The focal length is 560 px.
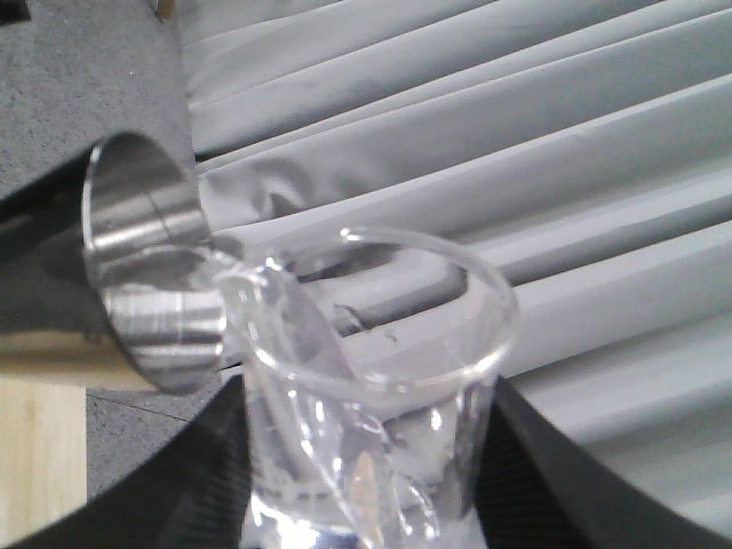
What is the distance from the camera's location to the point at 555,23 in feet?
2.365

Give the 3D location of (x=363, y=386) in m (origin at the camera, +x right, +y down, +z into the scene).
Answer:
(-0.001, 0.017, 0.076)

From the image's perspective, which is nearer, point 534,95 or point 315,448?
point 315,448

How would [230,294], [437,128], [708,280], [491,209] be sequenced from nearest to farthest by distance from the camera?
[230,294], [708,280], [491,209], [437,128]

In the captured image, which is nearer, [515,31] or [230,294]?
[230,294]

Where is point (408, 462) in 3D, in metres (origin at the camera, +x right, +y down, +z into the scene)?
(0.006, 0.029, 0.081)

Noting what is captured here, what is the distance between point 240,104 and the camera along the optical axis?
2.571 feet

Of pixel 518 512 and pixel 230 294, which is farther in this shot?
pixel 230 294

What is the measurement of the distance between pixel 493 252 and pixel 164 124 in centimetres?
43.3

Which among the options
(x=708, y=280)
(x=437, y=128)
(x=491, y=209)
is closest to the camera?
(x=708, y=280)

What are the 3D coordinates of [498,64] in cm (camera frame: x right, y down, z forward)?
(15.6, -24.2, 68.8)

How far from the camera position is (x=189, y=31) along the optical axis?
867mm

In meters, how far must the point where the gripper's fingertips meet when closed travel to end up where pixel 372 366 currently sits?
0.012

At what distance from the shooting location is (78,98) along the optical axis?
52.8 cm

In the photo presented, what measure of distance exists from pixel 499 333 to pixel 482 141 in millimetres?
449

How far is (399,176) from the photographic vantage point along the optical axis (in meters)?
0.724

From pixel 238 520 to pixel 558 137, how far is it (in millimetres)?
599

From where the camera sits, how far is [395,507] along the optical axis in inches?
3.22

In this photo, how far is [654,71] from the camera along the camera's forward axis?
2.183 feet

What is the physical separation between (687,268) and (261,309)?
54.1 centimetres

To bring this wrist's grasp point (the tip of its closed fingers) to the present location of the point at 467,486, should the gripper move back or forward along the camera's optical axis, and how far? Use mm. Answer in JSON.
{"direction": "back", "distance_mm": 34}

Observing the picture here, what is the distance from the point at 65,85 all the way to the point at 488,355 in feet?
1.572

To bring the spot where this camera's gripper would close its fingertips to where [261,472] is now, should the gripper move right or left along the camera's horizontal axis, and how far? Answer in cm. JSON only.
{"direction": "left", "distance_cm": 2.2}

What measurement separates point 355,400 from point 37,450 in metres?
0.325

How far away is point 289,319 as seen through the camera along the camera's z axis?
0.123 metres

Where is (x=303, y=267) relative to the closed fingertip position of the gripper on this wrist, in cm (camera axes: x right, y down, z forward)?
(-2.0, -3.0, 4.5)

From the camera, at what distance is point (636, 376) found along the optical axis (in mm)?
546
